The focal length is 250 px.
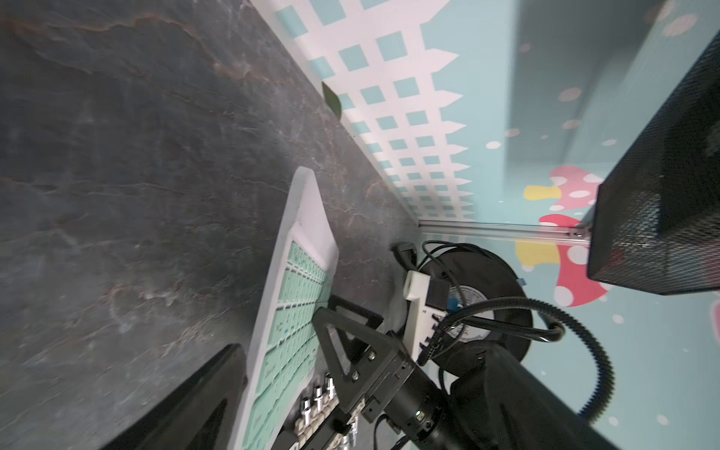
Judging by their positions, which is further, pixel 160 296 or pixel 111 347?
pixel 160 296

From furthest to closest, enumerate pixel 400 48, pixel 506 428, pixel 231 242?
1. pixel 400 48
2. pixel 231 242
3. pixel 506 428

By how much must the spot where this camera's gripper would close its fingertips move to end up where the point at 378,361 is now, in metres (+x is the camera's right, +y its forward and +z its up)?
(0.015, 0.140, -0.074)

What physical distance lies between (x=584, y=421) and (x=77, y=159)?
232 millimetres

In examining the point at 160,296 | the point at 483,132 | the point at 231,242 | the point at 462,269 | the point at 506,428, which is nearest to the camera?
the point at 506,428

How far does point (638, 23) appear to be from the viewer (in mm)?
225

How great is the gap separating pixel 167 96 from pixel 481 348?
0.577 m

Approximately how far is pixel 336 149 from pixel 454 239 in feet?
1.824

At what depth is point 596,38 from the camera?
24.2 centimetres

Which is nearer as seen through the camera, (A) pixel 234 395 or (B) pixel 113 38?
(A) pixel 234 395

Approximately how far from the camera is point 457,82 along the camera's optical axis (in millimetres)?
313

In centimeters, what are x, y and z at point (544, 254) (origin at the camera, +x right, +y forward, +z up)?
(50.2, 69.6, -9.2)

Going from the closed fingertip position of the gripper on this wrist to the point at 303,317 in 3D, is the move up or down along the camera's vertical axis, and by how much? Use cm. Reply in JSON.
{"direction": "down", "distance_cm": 2.7}

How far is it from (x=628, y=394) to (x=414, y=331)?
0.627 metres

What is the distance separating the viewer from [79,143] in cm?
13.4

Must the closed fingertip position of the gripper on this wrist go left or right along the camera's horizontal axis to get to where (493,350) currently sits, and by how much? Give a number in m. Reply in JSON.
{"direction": "right", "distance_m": 0.048}

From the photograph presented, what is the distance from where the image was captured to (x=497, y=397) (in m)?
0.088

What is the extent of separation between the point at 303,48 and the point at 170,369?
310mm

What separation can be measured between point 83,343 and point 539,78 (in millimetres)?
444

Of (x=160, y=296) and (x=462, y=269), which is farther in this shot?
(x=462, y=269)

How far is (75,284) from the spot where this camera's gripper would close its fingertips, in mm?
161

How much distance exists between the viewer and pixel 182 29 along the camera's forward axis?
0.173 meters

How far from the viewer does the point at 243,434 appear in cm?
11.0

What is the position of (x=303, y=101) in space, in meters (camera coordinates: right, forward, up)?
(-0.068, 0.291, 0.127)

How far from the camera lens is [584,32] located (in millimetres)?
239

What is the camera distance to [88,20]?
0.444 ft

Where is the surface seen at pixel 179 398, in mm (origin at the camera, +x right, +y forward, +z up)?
(-50, 69, -46)
